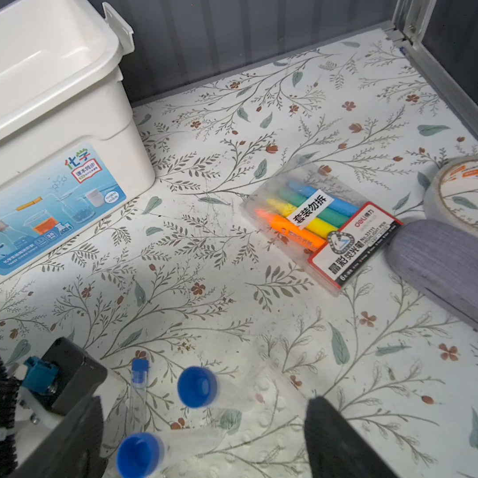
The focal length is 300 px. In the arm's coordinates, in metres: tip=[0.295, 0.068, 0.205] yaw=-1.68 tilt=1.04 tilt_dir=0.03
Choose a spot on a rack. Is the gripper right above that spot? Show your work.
Rack: at (258, 426)
Spot straight below the gripper: (252, 431)
Offset right in the image ~ 0.006 m
Offset up in the image ~ 0.003 m
Image right, in the arm's axes = (cos(yaw), sin(yaw)) = (cos(-1.68), sin(-1.68)) = (-0.109, -0.994)
Image up, in the arm's axes = (-sin(yaw), cos(yaw)) = (0.994, -0.109)
Move = offset right * image right + offset up * image up = 0.006 * (-0.109, -0.994) + 0.003 * (0.994, -0.109) = (0.002, -0.006) m
Target = tip + move = (0.295, 0.068) + (0.002, -0.006) = (0.297, 0.062) m
Length of the move = sqrt(0.002**2 + (-0.006)**2) = 0.006 m
Lined up (within 0.02 m)? 0.006 < 0.02, so yes
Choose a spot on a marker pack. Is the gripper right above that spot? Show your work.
Marker pack: at (318, 220)
Spot straight below the gripper: (252, 431)
Offset right in the image ~ 0.087 m
Offset up in the image ~ 0.177 m
Image right, in the arm's axes = (cos(yaw), sin(yaw)) = (cos(-1.68), sin(-1.68)) = (-0.109, -0.994)
Image up, in the arm's axes = (-sin(yaw), cos(yaw)) = (0.994, -0.109)
Move = offset right * image right + offset up * image up = 0.087 * (-0.109, -0.994) + 0.177 * (0.994, -0.109) = (0.166, -0.106) m
Target = tip + move = (0.295, 0.068) + (0.166, -0.106) = (0.461, -0.038) m
Length of the move = sqrt(0.166**2 + (-0.106)**2) = 0.197 m
Lined up (within 0.02 m)? 0.197 >= 0.02, so no
